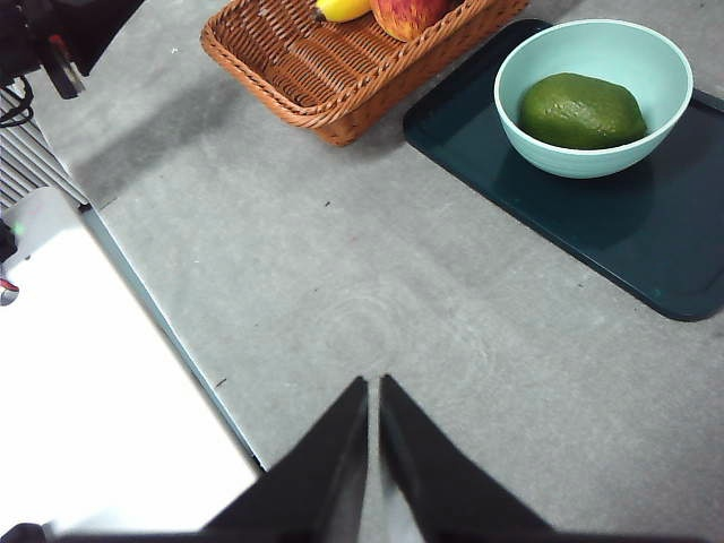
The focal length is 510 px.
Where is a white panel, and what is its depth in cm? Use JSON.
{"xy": [91, 407], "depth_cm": 36.9}
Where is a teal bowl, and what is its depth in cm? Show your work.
Location: (668, 105)
Endpoints: (503, 126), (689, 64)
Apparent span = √((689 - 503)² + (126 - 64)²) = 196 px
Physical span ≈ 11.9 cm
Depth = focal length · physical span / apparent span = 510 · 11.9 / 196 = 31.0 cm
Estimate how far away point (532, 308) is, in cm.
33.2
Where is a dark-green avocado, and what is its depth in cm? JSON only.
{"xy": [583, 110], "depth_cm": 33.1}
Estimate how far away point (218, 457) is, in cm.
33.1
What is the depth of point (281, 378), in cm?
34.8
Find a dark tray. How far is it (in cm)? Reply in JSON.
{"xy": [634, 238], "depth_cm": 33.4}
